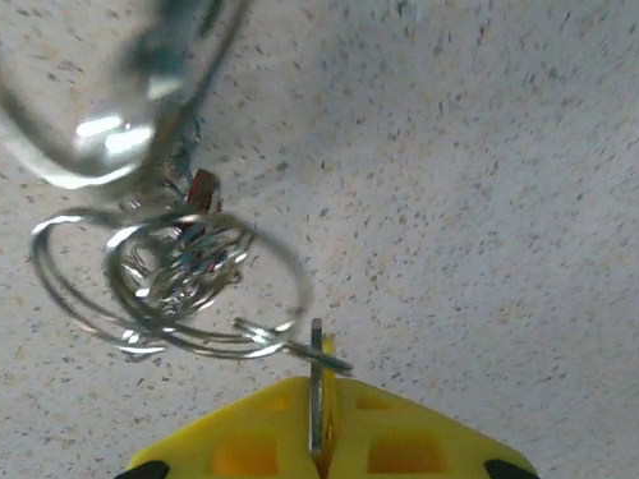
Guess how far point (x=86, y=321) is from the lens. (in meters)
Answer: Maybe 0.19 m.
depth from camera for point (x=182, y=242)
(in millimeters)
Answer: It's roughly 185 mm from the lens.
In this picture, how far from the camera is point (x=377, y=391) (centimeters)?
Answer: Maybe 8 cm.
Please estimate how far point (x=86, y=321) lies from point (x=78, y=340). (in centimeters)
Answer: Approximately 1 cm.
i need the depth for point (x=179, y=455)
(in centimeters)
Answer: About 7 cm.
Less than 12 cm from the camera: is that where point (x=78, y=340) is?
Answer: No
